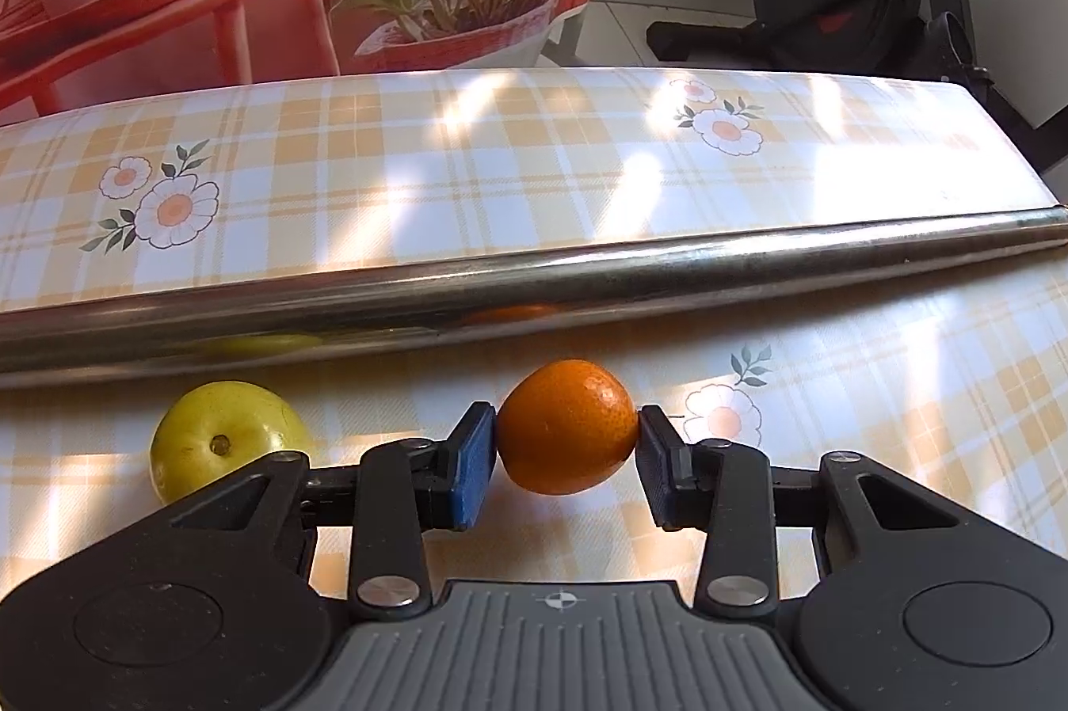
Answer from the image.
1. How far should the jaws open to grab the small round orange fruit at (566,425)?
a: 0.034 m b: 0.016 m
a
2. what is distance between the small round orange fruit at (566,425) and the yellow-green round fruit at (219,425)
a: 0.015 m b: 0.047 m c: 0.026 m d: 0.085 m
d
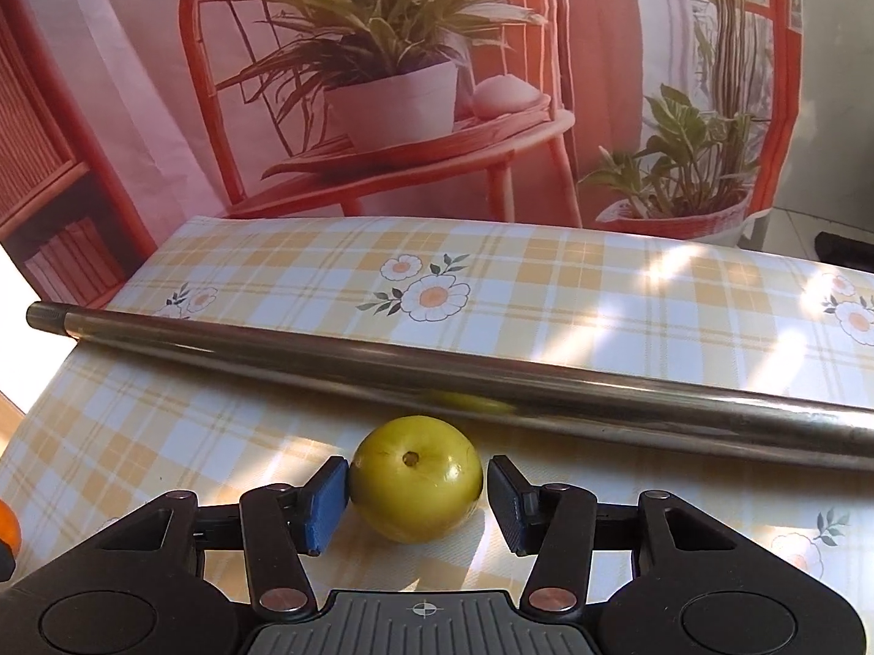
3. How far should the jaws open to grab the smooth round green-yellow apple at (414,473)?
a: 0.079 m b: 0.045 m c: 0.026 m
b
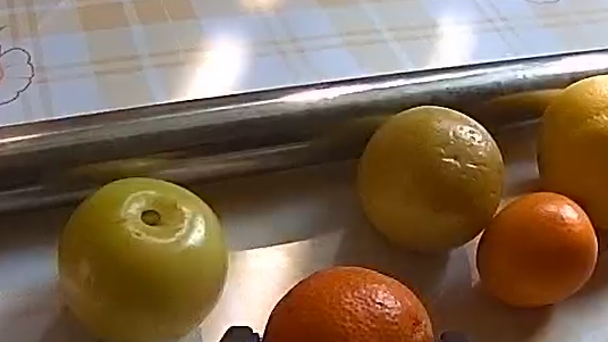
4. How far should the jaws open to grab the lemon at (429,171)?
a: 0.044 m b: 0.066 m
a
